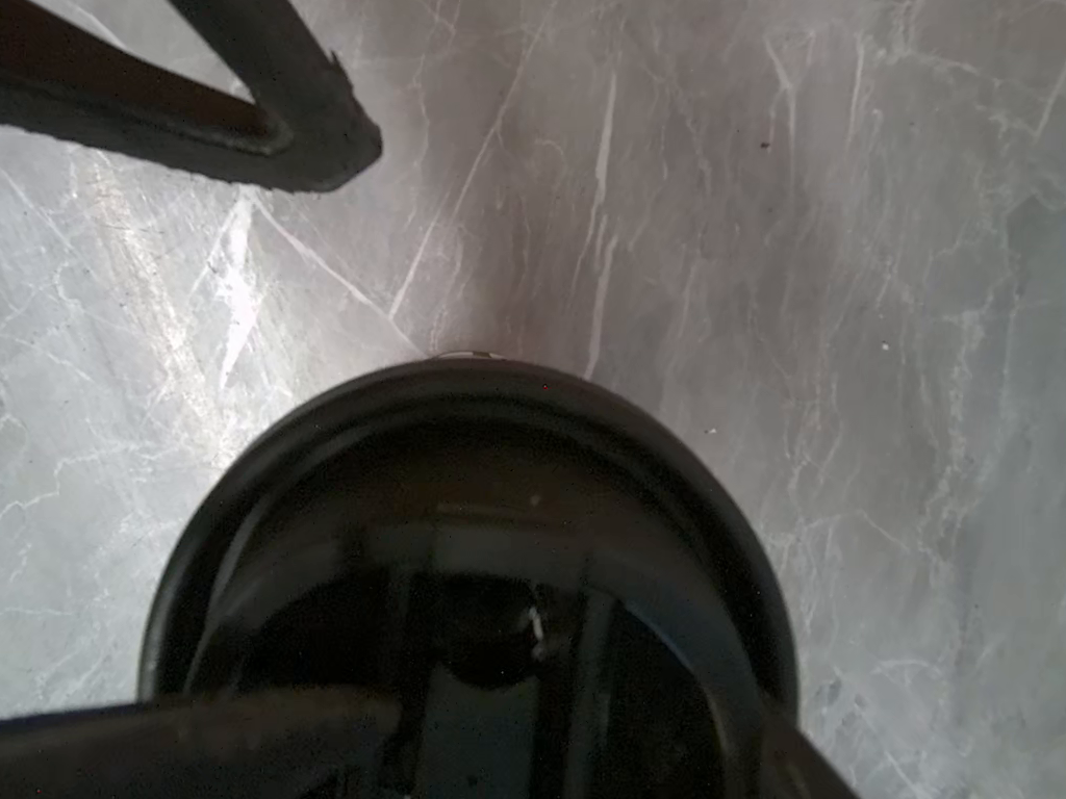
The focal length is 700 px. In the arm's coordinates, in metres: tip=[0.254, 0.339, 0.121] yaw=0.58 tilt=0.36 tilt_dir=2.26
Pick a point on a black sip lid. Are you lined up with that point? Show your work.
Black sip lid: pixel (467, 636)
Going straight down, the gripper lands at: (477, 461)
Error right in the picture ≈ 0.001 m
Error up in the picture ≈ 0.018 m (measured in the arm's xy plane; from this camera angle, the point appears below the landing spot)
Picture right, in the arm's axes = (cos(yaw), sin(yaw)) = (cos(0.58), sin(0.58)) = (0.836, 0.548)
Picture up, in the arm's axes = (-sin(yaw), cos(yaw)) = (-0.548, 0.836)
Move = error right × picture right + error up × picture up = 0.001 × (0.836, 0.548) + 0.018 × (-0.548, 0.836) = (-0.009, 0.016) m
New position = tip + move = (0.254, 0.339) + (-0.009, 0.016) = (0.245, 0.355) m
Distance to move = √((-0.009)² + 0.016²) = 0.018 m
Lined up (within 0.02 m)? 0.018 < 0.02, so yes
